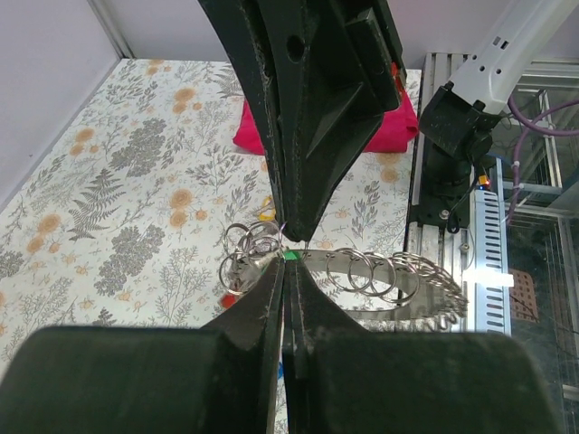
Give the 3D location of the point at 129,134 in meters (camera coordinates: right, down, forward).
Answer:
(-0.325, -0.176, 0.702)

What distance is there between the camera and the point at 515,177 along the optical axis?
0.526 metres

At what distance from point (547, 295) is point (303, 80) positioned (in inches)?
40.77

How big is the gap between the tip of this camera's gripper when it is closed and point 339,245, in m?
0.369

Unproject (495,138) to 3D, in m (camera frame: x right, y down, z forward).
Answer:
(0.355, -0.145, 0.608)

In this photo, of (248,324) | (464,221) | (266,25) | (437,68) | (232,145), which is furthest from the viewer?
(437,68)

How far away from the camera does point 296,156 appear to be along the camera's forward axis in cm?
14.8

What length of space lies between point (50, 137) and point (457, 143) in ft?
2.554

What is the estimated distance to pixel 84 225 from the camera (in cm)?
59.2

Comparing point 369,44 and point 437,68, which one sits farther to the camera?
point 437,68

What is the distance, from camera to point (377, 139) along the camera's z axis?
58.7 centimetres

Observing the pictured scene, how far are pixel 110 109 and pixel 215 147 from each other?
0.291 m

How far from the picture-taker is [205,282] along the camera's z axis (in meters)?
0.506

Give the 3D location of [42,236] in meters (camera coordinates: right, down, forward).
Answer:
(-0.425, 0.025, 0.592)

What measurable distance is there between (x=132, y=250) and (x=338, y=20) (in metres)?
0.507

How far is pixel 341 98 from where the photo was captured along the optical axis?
0.166m

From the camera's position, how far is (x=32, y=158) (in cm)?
70.4

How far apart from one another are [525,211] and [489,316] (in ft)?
2.618

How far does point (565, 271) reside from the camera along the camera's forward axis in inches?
36.87

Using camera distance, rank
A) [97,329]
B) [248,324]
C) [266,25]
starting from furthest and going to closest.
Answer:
1. [266,25]
2. [248,324]
3. [97,329]

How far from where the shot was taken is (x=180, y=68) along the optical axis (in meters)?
0.803

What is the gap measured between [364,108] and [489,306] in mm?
374

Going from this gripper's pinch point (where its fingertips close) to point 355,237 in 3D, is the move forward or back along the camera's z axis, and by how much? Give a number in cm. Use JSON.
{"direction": "forward", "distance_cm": 36.5}

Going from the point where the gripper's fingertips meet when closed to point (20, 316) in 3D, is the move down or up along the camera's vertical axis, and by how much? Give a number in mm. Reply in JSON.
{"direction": "down", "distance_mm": 121}

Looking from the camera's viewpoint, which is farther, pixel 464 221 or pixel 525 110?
pixel 525 110

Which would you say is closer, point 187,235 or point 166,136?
point 187,235

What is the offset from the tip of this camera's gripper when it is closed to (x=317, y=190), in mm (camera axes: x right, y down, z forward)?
(16, -33, 13)
